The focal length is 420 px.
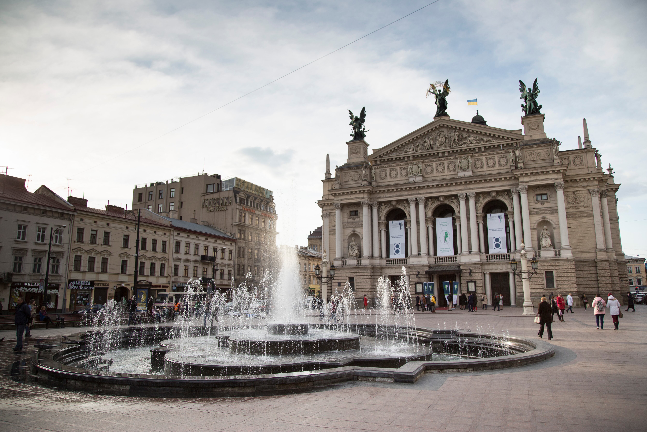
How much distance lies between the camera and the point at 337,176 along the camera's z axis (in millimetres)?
50906

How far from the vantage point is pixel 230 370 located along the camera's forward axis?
9656mm

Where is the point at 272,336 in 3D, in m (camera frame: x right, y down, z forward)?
(-1.86, 4.40, 15.20)

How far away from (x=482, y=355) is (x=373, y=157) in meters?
38.3

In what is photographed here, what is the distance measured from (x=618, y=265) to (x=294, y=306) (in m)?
36.5

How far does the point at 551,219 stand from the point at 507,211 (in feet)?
14.6

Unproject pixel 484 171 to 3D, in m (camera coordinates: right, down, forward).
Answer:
(17.25, -4.74, 44.44)

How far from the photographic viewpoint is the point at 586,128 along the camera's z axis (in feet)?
144

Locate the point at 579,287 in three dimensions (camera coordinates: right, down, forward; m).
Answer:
(25.13, 6.98, 40.78)

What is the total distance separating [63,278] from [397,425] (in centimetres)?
4164

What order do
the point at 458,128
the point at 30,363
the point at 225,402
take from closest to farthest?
1. the point at 225,402
2. the point at 30,363
3. the point at 458,128

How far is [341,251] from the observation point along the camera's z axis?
163ft

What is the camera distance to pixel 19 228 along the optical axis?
3541 cm

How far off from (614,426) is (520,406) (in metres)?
1.27

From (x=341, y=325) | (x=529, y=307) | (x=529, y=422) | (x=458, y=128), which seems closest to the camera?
(x=529, y=422)

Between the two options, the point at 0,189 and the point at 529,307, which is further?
the point at 0,189

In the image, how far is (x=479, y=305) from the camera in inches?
1624

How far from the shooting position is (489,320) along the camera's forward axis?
2500cm

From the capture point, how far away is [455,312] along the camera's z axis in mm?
34781

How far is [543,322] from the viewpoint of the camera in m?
14.7

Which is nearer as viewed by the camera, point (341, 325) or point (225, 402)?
point (225, 402)

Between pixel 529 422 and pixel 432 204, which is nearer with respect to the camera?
pixel 529 422

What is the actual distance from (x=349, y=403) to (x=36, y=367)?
7217mm
